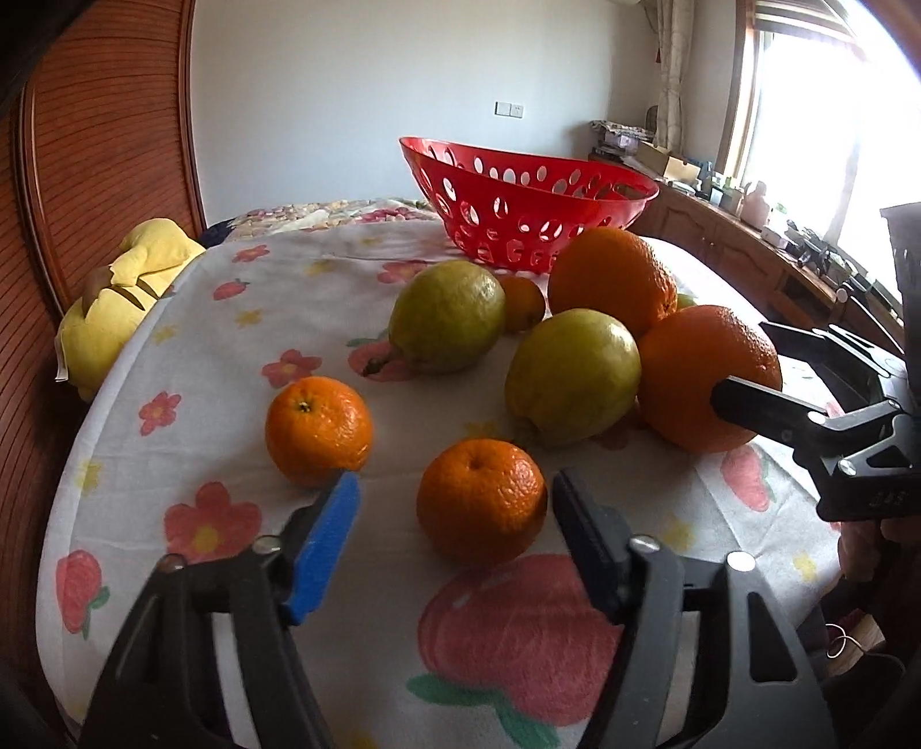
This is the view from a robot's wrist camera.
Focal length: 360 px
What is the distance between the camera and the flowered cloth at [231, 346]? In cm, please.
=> 19.9 cm
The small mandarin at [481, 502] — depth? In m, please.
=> 0.101 m
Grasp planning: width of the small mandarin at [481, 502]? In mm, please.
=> 42 mm
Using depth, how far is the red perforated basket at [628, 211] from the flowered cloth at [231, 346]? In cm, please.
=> 29.9 cm
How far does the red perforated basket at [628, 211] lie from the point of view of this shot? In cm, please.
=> 22.3 cm
